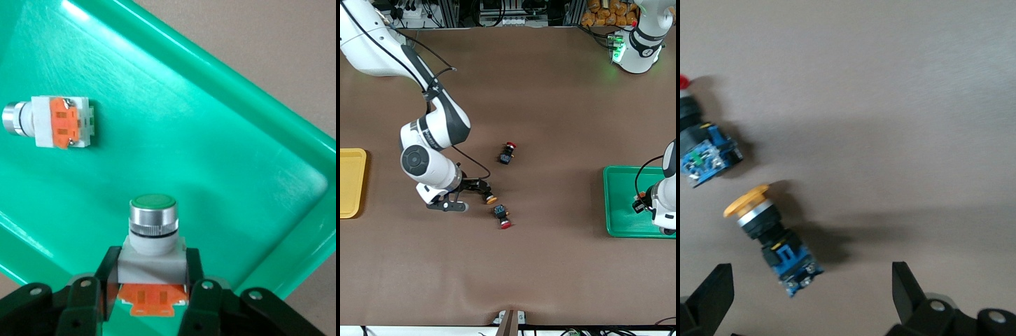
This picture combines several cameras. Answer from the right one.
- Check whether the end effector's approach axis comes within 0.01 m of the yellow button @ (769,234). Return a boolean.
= false
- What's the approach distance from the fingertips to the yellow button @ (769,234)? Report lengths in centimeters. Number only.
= 3
